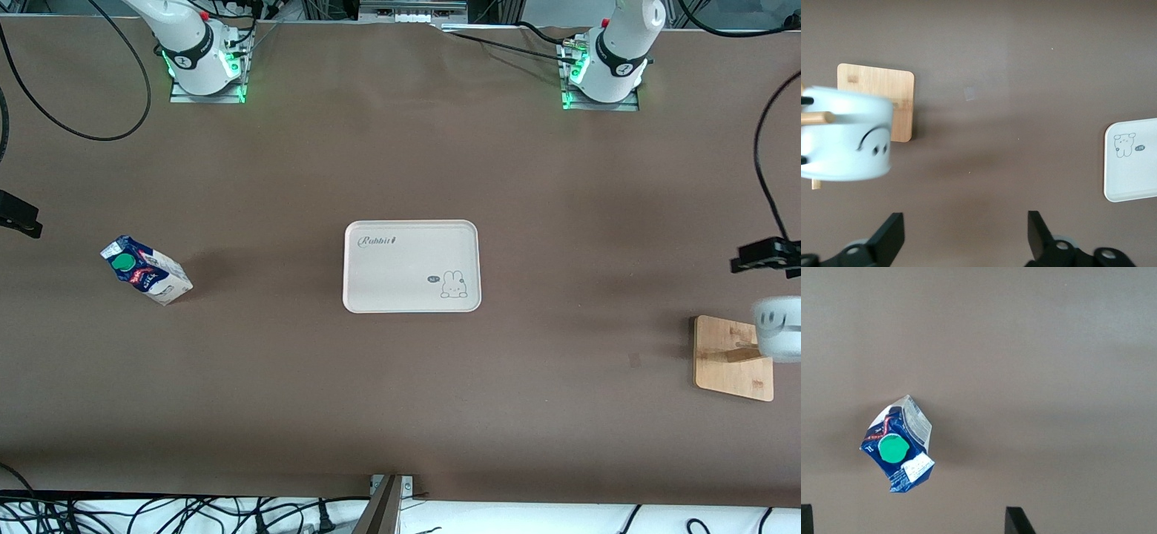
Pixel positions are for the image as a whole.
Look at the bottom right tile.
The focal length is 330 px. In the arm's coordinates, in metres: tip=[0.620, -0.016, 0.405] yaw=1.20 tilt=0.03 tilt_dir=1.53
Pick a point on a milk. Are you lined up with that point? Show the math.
Milk: at (898, 444)
Where the gripper would land: (917, 407)
Gap right in the picture ≈ -0.021 m
Gap up in the picture ≈ -0.017 m
Picture right, in the arm's axes = (cos(yaw), sin(yaw)) = (cos(1.20), sin(1.20)) = (0.362, 0.932)
Picture up, in the arm's axes = (-sin(yaw), cos(yaw)) = (-0.932, 0.362)
Move = gap right × picture right + gap up × picture up = -0.021 × (0.362, 0.932) + (-0.017) × (-0.932, 0.362) = (0.008, -0.026) m
New position = tip + move = (0.620, -0.016) + (0.008, -0.026) = (0.628, -0.042) m
Length of the move = √(0.008² + (-0.026)²) = 0.027 m
Lined up (within 0.02 m)? 0.027 ≥ 0.02, so no
